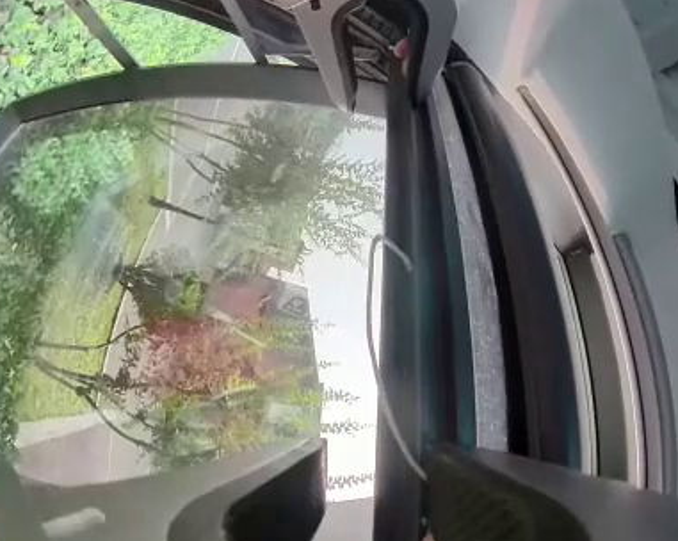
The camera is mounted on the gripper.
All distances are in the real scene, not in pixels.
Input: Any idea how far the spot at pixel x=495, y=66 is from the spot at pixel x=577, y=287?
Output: about 26 in
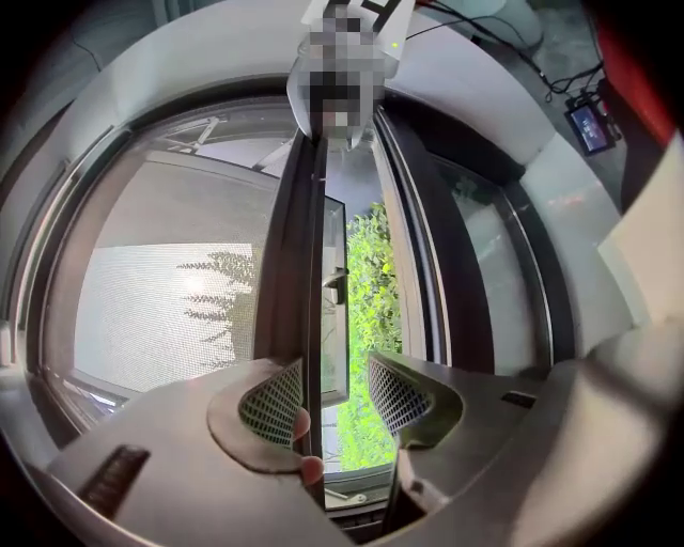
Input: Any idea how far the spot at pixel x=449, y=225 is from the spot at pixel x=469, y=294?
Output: about 3 in
